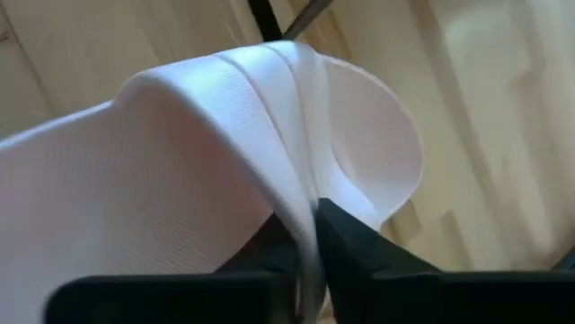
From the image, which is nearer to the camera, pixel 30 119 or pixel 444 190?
pixel 30 119

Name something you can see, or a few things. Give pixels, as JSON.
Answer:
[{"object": "pink slide", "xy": [270, 135]}]

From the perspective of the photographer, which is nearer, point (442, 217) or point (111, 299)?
point (111, 299)

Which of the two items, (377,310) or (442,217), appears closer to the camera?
(377,310)

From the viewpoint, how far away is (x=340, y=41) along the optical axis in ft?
0.55

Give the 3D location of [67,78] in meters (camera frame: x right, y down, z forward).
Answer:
(-0.090, -0.034, 0.119)

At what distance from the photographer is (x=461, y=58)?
0.20m

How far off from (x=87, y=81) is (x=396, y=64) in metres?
0.17

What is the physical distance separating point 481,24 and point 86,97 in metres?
0.25

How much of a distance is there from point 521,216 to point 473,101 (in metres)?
0.10

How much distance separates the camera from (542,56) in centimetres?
23.2

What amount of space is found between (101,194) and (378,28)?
6.70 inches

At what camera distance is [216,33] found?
141mm

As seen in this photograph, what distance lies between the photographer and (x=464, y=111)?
20.1 cm

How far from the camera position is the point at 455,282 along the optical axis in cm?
3.7

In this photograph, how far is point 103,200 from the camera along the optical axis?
0.380ft

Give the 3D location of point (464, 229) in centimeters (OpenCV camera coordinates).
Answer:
(12.2, 4.7, 20.0)

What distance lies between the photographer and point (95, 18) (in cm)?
12.3
